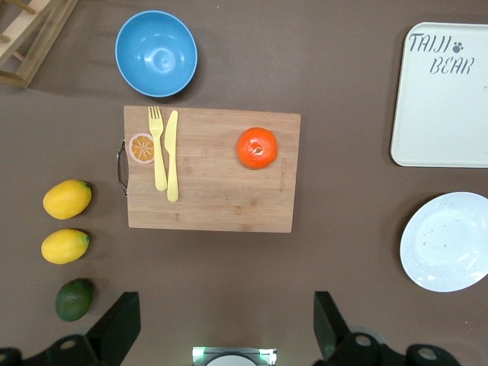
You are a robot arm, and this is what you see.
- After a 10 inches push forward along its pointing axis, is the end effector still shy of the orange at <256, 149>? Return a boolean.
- true
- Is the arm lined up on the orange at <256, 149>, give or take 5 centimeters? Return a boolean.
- false
